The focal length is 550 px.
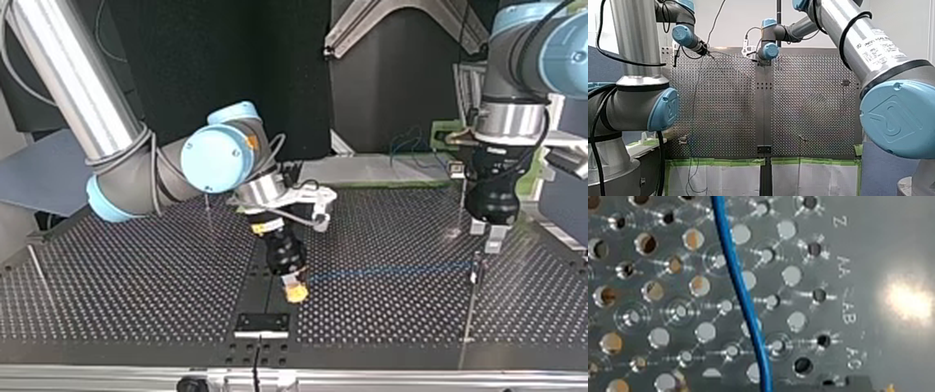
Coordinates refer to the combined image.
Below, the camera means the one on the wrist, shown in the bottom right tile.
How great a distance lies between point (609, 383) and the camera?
236mm

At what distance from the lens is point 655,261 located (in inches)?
9.28

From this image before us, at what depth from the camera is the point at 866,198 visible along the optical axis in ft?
0.784

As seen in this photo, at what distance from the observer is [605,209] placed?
0.769 feet

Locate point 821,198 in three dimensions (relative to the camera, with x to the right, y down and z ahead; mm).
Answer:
(25, -40, 238)

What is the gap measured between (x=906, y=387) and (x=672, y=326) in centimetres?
10.6

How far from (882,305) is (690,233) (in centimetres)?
8.8

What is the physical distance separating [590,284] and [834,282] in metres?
0.103

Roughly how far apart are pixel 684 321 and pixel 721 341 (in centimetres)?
1.8

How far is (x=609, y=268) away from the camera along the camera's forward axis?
0.235 metres

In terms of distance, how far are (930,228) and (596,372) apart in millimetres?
155

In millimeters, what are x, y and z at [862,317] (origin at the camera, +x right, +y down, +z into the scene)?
(44, 10, 240)

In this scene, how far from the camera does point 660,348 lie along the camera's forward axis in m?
0.237

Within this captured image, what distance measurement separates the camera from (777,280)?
23.8 centimetres

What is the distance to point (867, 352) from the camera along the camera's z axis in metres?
0.240

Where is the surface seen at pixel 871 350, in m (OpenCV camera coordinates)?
(0.048, 0.025, 0.240)

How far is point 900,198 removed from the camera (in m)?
0.240

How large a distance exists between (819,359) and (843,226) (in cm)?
5.8
